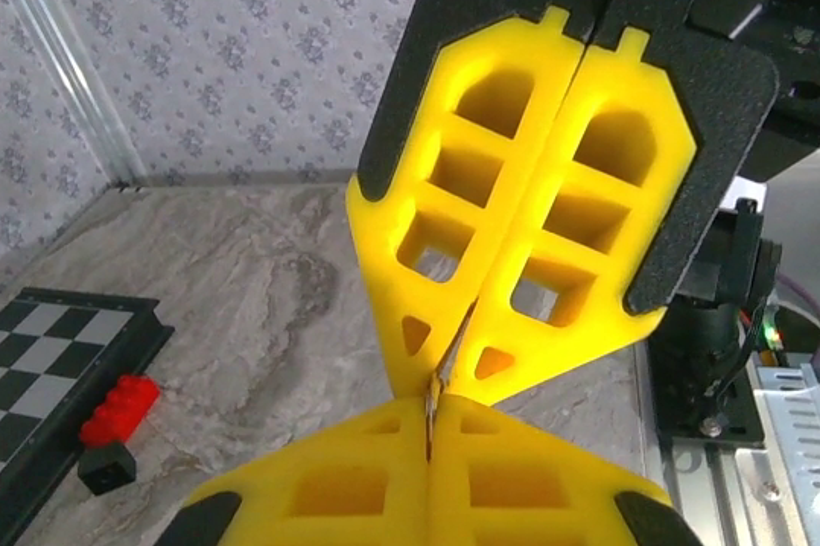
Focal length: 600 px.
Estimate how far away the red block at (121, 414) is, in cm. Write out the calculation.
Actual span ≈ 3.5 cm
Endpoints: (105, 402), (136, 426)
Apparent span = √((136 − 105)² + (426 − 402)²) = 39 px
Distance = focal length × actual span ÷ apparent span = 600 × 3.5 ÷ 39 = 53.8 cm
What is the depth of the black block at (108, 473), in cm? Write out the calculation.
Actual span ≈ 3.5 cm
Endpoints: (99, 448), (114, 489)
Apparent span = √((114 − 99)² + (489 − 448)²) = 44 px
Distance = focal length × actual span ÷ apparent span = 600 × 3.5 ÷ 44 = 47.7 cm
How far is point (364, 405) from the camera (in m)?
0.49
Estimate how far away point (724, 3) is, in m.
0.09
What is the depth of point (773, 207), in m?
0.61
